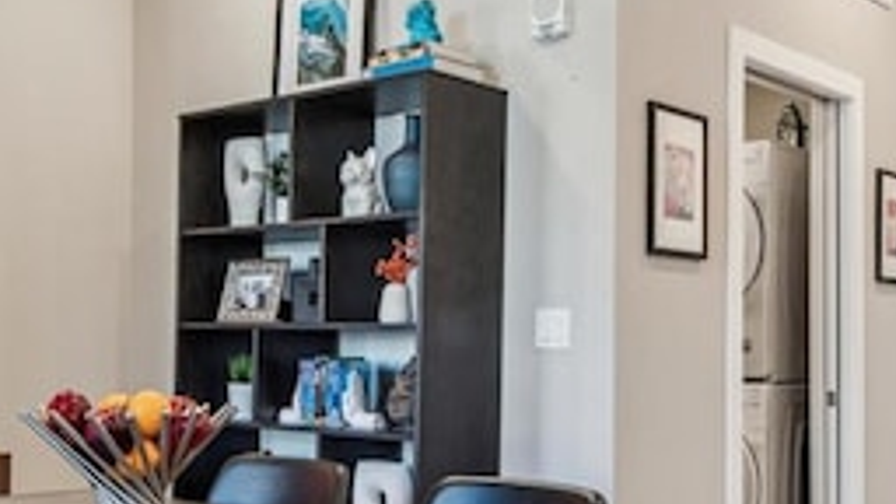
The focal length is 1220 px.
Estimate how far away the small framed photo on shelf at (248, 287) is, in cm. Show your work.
Endpoints: (220, 291), (286, 291)
Actual size ≈ 22.3 cm
Size in the image = 286 − 220 = 66 px
Distance = focal length × actual size / size in the image = 1220 × 22.3 / 66 = 412.2 cm
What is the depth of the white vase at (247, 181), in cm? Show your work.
Endpoints: (244, 136), (246, 226)
Actual size ≈ 30.9 cm
Size in the image = √((246 − 244)² + (226 − 136)²) = 90 px
Distance = focal length × actual size / size in the image = 1220 × 30.9 / 90 = 418.9 cm
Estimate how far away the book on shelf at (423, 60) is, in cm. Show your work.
Endpoints: (369, 63), (492, 70)
Actual size ≈ 35.8 cm
Size in the image = √((492 − 369)² + (70 − 63)²) = 123 px
Distance = focal length × actual size / size in the image = 1220 × 35.8 / 123 = 355.1 cm
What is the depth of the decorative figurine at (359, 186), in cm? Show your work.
Endpoints: (356, 150), (361, 216)
Actual size ≈ 21.0 cm
Size in the image = √((361 − 356)² + (216 − 150)²) = 66 px
Distance = focal length × actual size / size in the image = 1220 × 21.0 / 66 = 388.2 cm
